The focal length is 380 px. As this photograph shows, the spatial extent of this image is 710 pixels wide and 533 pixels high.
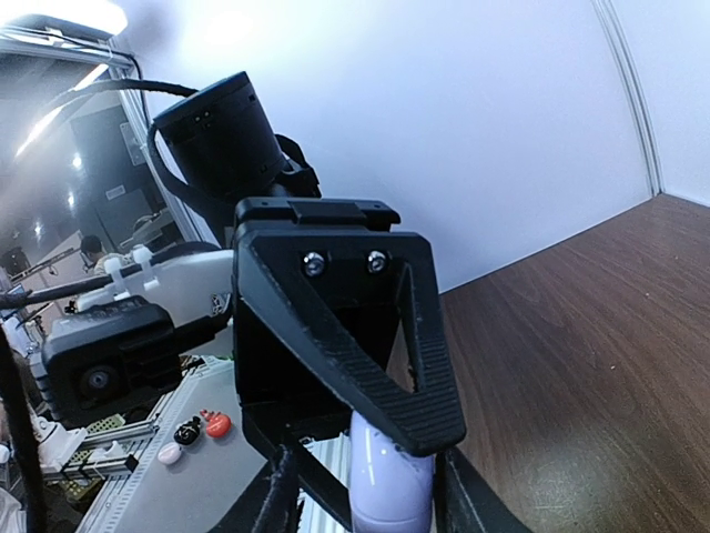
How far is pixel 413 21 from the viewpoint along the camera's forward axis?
60.3 centimetres

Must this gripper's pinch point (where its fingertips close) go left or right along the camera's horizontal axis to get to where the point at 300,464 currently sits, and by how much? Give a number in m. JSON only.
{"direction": "left", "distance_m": 0.023}

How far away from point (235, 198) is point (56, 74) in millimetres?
610

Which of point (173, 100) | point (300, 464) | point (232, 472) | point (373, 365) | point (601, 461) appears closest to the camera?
point (373, 365)

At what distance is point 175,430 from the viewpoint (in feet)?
2.113

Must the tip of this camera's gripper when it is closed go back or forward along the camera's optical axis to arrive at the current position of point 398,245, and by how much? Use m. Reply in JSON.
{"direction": "forward", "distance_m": 0.031}

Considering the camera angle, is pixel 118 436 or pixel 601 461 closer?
pixel 601 461

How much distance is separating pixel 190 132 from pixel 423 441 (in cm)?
16.1

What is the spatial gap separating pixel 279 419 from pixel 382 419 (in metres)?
0.075

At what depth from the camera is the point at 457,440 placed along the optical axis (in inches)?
3.09

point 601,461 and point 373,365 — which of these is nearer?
point 373,365

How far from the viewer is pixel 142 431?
661 mm

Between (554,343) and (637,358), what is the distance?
12.0 cm

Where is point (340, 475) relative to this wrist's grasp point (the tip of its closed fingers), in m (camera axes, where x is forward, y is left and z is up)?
(0.312, 0.026, -0.200)

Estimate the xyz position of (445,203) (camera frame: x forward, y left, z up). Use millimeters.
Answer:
(717, -166, 118)

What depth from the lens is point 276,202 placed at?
0.426 feet

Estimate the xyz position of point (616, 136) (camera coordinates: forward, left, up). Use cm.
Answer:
(66.3, -56.2, 28.1)

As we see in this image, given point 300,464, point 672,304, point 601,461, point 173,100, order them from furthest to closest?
point 173,100 > point 672,304 > point 601,461 > point 300,464

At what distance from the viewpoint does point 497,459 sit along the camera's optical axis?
335 millimetres

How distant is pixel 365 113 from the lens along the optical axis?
2.176 ft

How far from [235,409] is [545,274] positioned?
612mm

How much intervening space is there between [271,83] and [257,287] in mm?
656

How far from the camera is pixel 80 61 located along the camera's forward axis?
47.6 cm

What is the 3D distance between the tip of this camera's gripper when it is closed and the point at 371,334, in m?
0.061

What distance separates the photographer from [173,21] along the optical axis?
1.940 feet

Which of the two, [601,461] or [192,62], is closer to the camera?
[601,461]

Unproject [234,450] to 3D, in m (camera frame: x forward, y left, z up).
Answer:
(0.525, 0.199, -0.295)
